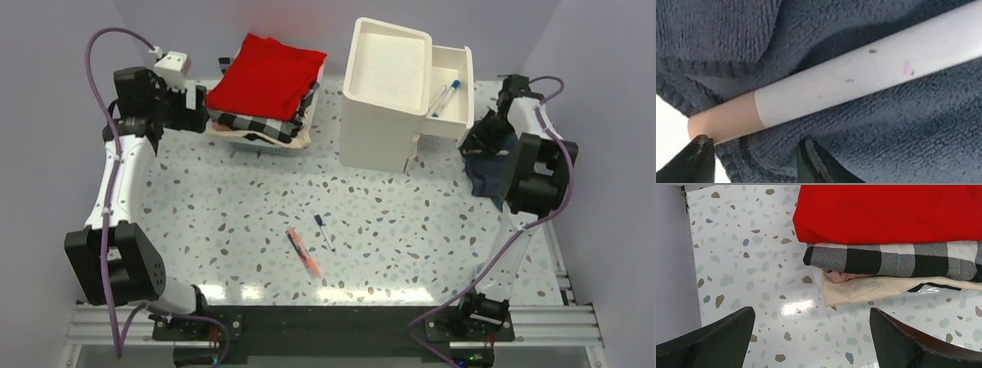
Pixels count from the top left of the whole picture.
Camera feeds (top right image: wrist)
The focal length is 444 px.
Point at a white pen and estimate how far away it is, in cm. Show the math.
Location: (907, 56)
Endpoints: (890, 35), (907, 80)
Apparent span = √((907 - 890)² + (80 - 35)²) = 48 px
True span ≈ 1.4 cm
Distance = focal length × true span / apparent span = 444 × 1.4 / 48 = 12.9 cm
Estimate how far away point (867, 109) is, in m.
0.138
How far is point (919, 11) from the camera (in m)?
0.120
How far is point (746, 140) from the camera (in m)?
0.160
